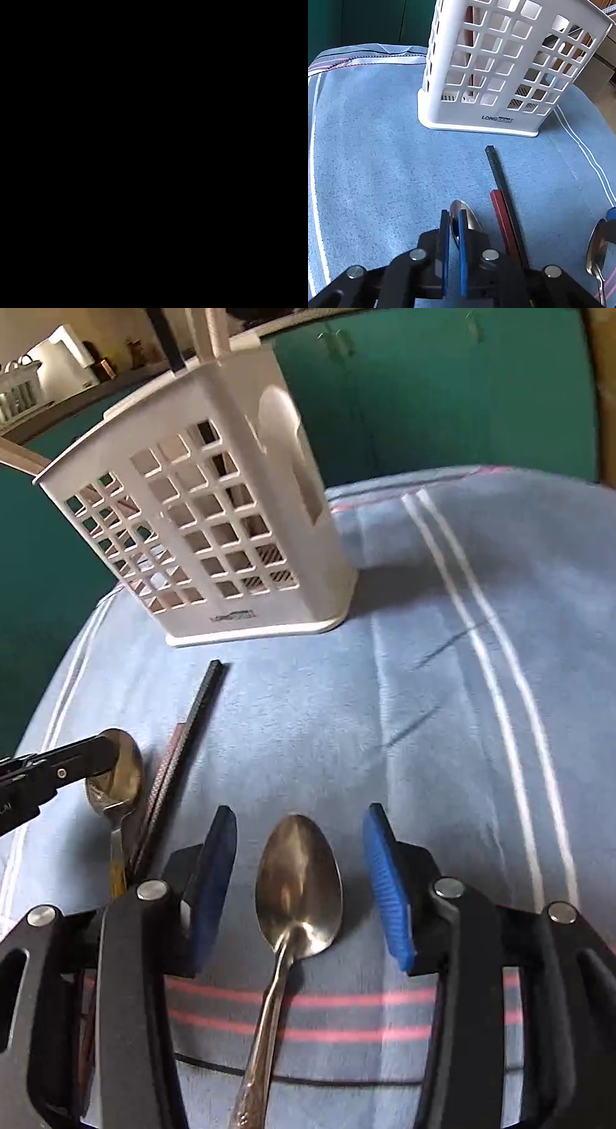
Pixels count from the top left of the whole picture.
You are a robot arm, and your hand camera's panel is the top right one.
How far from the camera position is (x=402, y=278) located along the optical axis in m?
0.06

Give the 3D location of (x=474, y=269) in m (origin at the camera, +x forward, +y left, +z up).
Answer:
(0.071, -0.006, -0.046)

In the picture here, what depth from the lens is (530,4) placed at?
0.10 metres

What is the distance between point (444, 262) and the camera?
0.249 ft

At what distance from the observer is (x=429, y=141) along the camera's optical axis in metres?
0.18

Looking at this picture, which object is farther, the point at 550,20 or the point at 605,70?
the point at 605,70

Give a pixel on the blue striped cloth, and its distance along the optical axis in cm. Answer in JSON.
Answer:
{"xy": [370, 169], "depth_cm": 14.4}

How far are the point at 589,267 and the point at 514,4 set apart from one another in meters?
0.21

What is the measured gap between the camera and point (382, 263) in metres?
0.11

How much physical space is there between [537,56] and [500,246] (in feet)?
0.49

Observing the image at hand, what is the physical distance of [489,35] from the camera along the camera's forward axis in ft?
0.40

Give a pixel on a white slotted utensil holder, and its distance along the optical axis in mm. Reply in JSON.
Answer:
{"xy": [505, 64], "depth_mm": 144}

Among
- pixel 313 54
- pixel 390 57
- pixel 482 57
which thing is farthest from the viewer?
pixel 313 54

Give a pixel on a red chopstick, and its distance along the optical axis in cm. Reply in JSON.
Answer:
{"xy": [502, 215], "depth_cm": 14.9}

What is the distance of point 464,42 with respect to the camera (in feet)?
0.41

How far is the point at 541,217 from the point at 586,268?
7.1cm

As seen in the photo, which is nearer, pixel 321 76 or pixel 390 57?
pixel 321 76

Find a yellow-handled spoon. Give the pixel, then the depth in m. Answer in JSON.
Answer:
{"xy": [469, 218], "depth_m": 0.111}

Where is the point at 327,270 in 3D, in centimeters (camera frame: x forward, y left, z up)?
(8.9, 8.3, -7.2)

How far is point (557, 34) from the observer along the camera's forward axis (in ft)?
0.40

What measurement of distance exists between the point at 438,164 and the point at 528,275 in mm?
116
